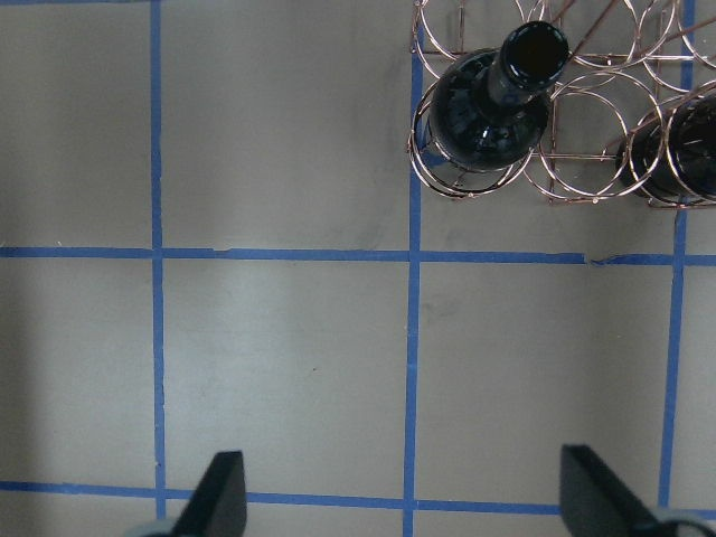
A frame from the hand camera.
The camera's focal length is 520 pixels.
Query: Where does the bottle @ <488, 116> sit relative to the end effector, in its frame, along all three axes in mm? Answer in a sentence.
Result: In gripper coordinates, the offset from the fingertips to the bottle @ <488, 116> is 58 mm right, 130 mm up and 137 mm forward.
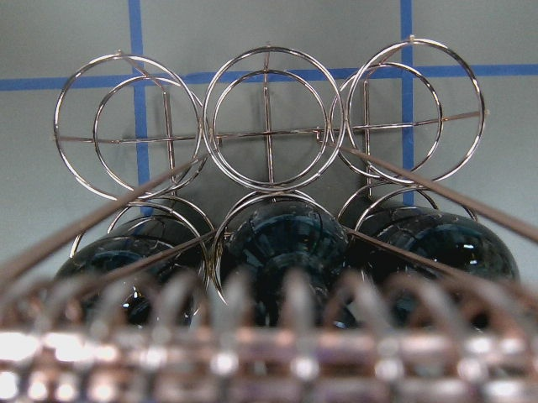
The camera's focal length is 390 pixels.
Query: Where does the bottle @ <288, 234> sit relative to the end effector, in its frame, along all three axes in mm? Answer in a sentence.
Result: In gripper coordinates, the offset from the fingertips to the bottle @ <288, 234> is 3 mm left, 40 mm up and 34 mm forward.
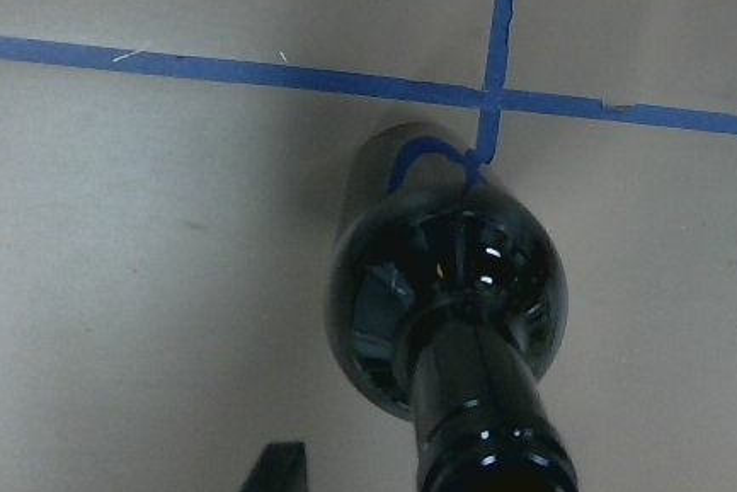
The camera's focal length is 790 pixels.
Query: Where does the bottle @ <448, 295> sit relative to the end effector, in its frame, along all three axes in mm? Answer in a sentence.
Result: In gripper coordinates, the offset from the fingertips to the bottle @ <448, 295> is 21 mm left, 23 mm up and 41 mm forward.
